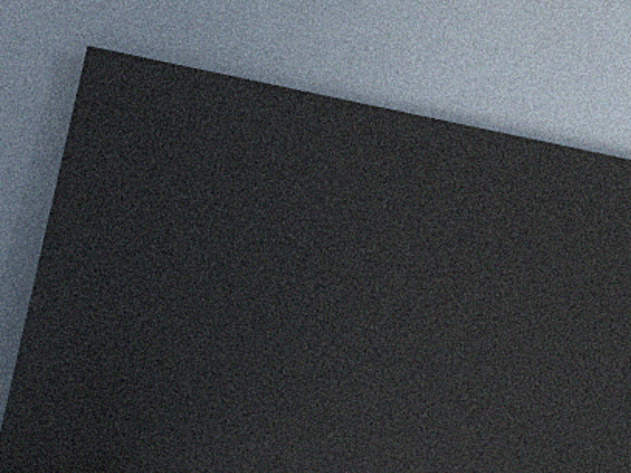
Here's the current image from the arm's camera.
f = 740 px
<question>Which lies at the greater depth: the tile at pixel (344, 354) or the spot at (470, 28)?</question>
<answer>spot at (470, 28)</answer>
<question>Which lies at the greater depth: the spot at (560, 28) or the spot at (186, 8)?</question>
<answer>spot at (560, 28)</answer>
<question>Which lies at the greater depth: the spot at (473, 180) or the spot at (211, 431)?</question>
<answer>spot at (473, 180)</answer>
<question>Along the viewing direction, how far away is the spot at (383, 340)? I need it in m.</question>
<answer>0.128</answer>
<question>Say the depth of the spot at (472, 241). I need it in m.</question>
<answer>0.136</answer>
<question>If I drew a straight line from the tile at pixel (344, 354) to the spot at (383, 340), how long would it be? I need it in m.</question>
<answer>0.007</answer>
